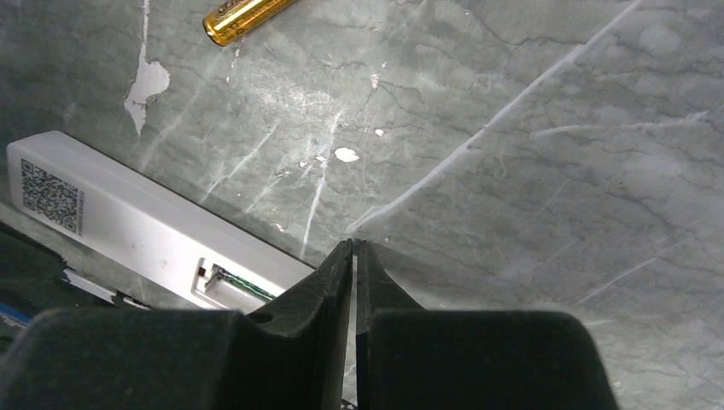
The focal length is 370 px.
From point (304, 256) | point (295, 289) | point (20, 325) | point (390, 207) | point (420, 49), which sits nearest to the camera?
point (295, 289)

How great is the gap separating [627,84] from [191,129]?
0.495 ft

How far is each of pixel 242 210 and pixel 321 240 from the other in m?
0.037

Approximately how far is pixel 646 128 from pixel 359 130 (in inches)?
3.54

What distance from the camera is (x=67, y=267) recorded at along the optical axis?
0.674ft

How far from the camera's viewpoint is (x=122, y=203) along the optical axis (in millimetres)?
145

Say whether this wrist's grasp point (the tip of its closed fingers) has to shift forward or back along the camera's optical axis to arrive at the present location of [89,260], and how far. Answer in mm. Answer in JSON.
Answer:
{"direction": "forward", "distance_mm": 49}

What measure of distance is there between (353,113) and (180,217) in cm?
8.4

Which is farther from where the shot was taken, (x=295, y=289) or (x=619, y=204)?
(x=619, y=204)

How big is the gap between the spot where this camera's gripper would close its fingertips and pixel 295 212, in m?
0.029

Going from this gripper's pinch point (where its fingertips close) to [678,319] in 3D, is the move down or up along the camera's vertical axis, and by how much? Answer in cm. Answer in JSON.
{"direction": "down", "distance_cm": 2.5}

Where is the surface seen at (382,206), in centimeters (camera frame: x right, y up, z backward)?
(0.5, -0.1, -14.3)

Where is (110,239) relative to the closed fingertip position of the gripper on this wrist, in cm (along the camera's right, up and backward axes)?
(-10.3, 0.3, -0.5)

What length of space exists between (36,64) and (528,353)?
20.1 centimetres

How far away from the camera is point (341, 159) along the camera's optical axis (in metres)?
0.138

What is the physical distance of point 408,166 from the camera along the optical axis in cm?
13.3

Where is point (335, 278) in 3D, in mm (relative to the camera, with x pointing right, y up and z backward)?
(-9, -21, -102)

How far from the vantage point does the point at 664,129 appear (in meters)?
0.110

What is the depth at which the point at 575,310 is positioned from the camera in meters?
0.145

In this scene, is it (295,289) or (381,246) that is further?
(381,246)

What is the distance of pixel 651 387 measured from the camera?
154 millimetres

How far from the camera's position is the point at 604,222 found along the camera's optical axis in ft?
0.415

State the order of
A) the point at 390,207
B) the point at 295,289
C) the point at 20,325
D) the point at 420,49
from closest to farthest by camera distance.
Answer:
1. the point at 295,289
2. the point at 420,49
3. the point at 390,207
4. the point at 20,325

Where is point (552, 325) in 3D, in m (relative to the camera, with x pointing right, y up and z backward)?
(0.016, -0.011, -0.033)

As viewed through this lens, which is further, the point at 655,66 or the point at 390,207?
the point at 390,207

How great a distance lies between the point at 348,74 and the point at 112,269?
0.170 m

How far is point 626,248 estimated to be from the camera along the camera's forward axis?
129mm
